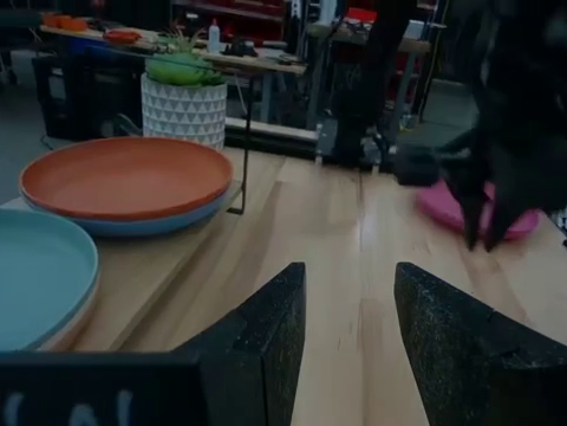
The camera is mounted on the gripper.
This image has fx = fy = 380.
In the pointing direction, the distance still to close between the jaws and the blue plate near x=103, y=228 is 8 inches.
The Euclidean distance from the gripper fingertips to the teal plate near x=19, y=255 is 13 inches.
Compared with the jaws, the blue plate near x=103, y=228 is off to the left.
